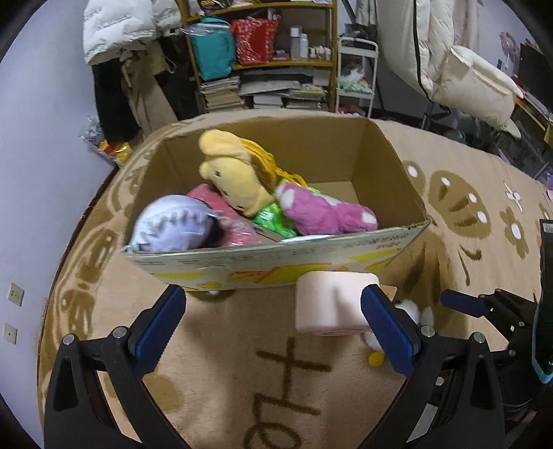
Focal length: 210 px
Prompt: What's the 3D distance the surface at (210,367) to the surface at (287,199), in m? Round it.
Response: The distance is about 0.19m.

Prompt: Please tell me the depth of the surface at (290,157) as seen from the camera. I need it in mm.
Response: The depth is 251mm.

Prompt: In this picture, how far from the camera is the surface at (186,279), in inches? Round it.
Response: Around 7in.

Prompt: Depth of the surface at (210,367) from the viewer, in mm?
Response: It's 180mm away.

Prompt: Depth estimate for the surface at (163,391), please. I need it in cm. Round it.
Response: The camera is 16cm from the surface at (163,391).

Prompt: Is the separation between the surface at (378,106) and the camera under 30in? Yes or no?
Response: no

